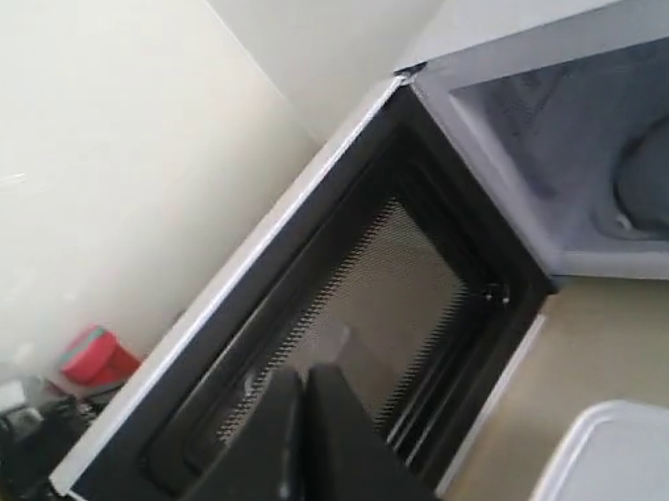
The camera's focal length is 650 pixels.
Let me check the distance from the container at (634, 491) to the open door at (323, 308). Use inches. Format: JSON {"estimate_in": 8.3}
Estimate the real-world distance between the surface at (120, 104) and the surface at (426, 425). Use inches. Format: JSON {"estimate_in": 20.8}
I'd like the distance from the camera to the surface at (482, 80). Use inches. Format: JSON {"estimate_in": 15.6}
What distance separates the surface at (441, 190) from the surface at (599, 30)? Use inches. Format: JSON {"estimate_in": 6.4}
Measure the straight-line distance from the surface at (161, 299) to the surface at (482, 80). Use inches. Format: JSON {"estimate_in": 21.6}
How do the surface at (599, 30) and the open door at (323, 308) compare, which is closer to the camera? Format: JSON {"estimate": "surface at (599, 30)"}
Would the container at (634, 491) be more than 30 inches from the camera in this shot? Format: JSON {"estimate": false}
